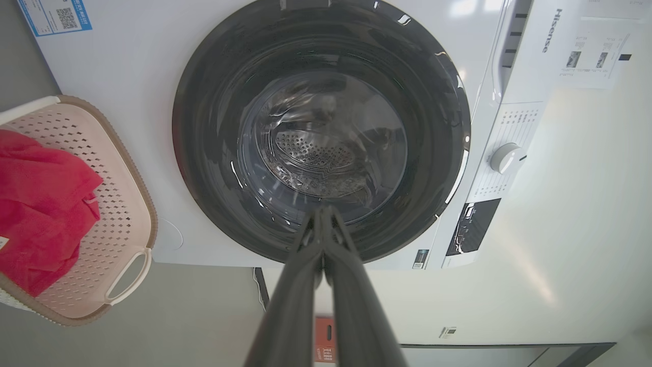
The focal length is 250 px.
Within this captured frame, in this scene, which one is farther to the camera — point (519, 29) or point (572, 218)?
point (572, 218)

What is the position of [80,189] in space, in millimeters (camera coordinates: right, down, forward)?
(-392, 21, 380)

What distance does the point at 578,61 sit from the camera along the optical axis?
598 mm

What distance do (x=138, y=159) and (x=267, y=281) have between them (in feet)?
3.32

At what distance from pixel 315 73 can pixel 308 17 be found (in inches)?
3.17

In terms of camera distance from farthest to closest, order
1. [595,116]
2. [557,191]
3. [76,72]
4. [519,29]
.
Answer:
[557,191], [595,116], [76,72], [519,29]

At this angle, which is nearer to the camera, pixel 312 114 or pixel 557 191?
pixel 312 114

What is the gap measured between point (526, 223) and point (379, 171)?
873mm

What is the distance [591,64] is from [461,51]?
1.920 feet

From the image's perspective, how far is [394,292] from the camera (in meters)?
1.26

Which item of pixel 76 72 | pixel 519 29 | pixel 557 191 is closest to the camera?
pixel 519 29

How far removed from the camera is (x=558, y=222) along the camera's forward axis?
3.030 ft

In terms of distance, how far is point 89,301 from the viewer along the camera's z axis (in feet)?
1.18

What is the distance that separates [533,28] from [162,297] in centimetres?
98.3

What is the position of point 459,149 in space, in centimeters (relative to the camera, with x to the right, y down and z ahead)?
(21.0, -4.2, 37.9)

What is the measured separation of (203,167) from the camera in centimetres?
42.6

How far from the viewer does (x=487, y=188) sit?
457mm

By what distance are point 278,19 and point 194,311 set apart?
0.93 meters

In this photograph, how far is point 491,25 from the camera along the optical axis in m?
0.32

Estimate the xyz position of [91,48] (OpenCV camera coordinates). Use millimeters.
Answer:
(-360, -199, 363)

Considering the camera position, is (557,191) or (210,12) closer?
(210,12)

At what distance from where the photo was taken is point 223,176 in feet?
1.44

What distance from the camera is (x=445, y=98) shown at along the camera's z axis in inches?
13.56
